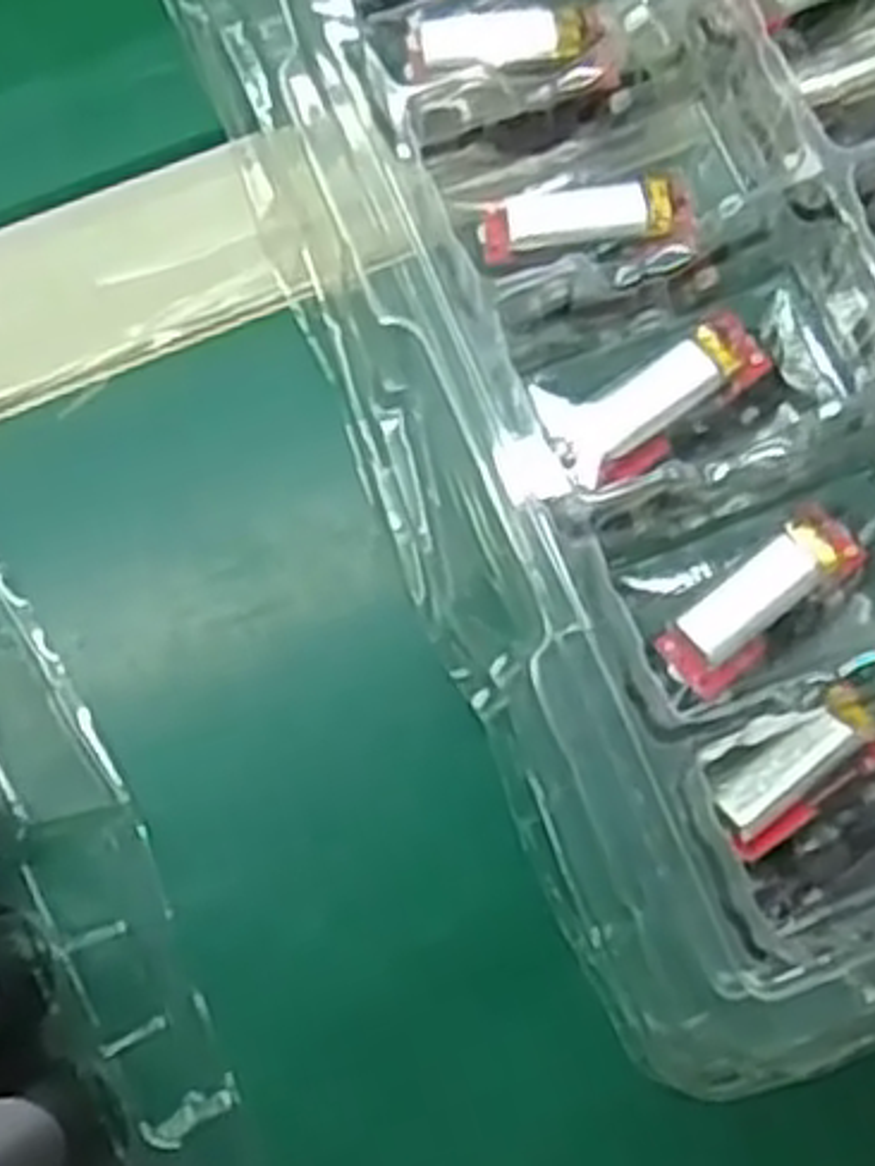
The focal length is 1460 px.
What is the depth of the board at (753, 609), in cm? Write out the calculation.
Edge pixels: (672, 679), (849, 529)
True size: about 4.5 cm
Size in pixels = sqrt((849 - 672)^2 + (679 - 529)^2) = 232 px
Depth = focal length * true size / size in pixels = 1460 * 4.5 / 232 = 28.3 cm
